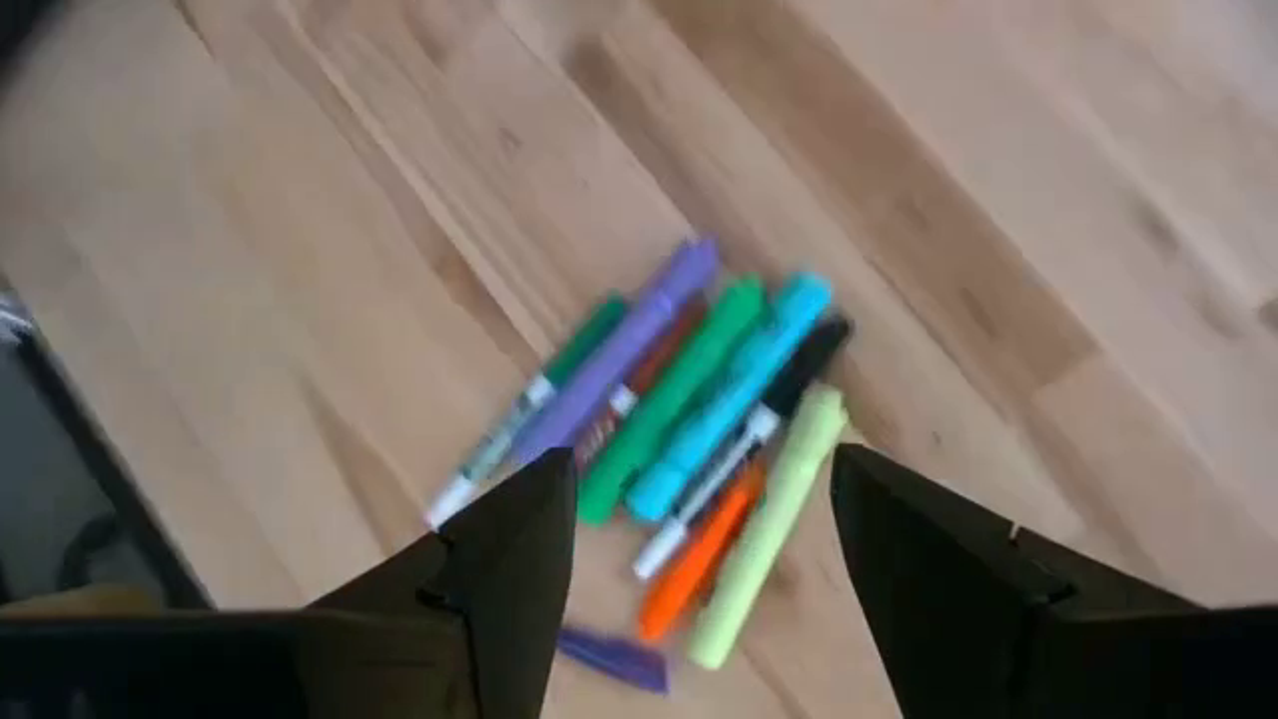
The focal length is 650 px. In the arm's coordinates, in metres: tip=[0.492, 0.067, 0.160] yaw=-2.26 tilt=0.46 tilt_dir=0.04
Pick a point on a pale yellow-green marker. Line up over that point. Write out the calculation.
Pale yellow-green marker: at (819, 422)
Spot straight below the gripper: (797, 400)
Gap right in the image ≈ 0.008 m
Gap up in the image ≈ -0.009 m
Image right, in the arm's axes = (cos(yaw), sin(yaw)) = (cos(-2.26), sin(-2.26)) = (-0.636, -0.772)
Image up, in the arm's axes = (-sin(yaw), cos(yaw)) = (0.772, -0.636)
Move = gap right × image right + gap up × image up = 0.008 × (-0.636, -0.772) + (-0.009) × (0.772, -0.636) = (-0.012, 0.000) m
Goal = tip + move = (0.492, 0.067) + (-0.012, 0.000) = (0.480, 0.067) m
Length of the move = √((-0.012)² + 0.000²) = 0.012 m
Lined up before moving (within 0.02 m)? 0.012 < 0.02, so yes
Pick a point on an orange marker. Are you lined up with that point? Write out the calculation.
Orange marker: at (685, 580)
Spot straight below the gripper: (797, 400)
Gap right in the image ≈ -0.045 m
Gap up in the image ≈ -0.076 m
Image right, in the arm's axes = (cos(yaw), sin(yaw)) = (cos(-2.26), sin(-2.26)) = (-0.636, -0.772)
Image up, in the arm's axes = (-sin(yaw), cos(yaw)) = (0.772, -0.636)
Move = gap right × image right + gap up × image up = -0.045 × (-0.636, -0.772) + (-0.076) × (0.772, -0.636) = (-0.030, 0.083) m
Goal = tip + move = (0.492, 0.067) + (-0.030, 0.083) = (0.462, 0.150) m
Length of the move = √((-0.030)² + 0.083²) = 0.088 m
Lined up (within 0.02 m)? 0.088 ≥ 0.02, so no
